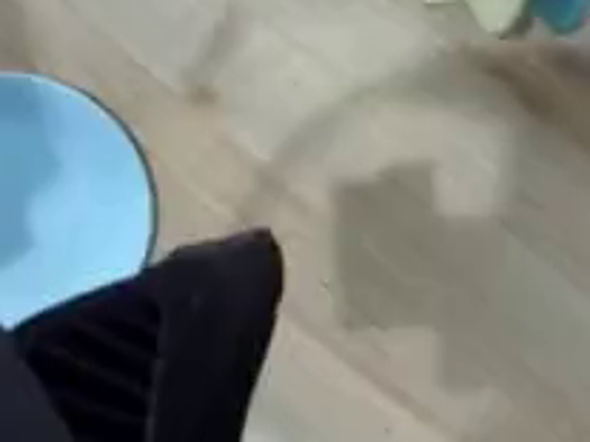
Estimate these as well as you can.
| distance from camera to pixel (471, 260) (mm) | 453 |
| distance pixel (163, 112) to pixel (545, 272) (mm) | 177 |
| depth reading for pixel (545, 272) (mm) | 451 |
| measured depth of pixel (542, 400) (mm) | 459 |
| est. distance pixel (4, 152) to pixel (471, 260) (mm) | 199 |
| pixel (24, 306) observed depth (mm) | 468 |
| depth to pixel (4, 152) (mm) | 460 |
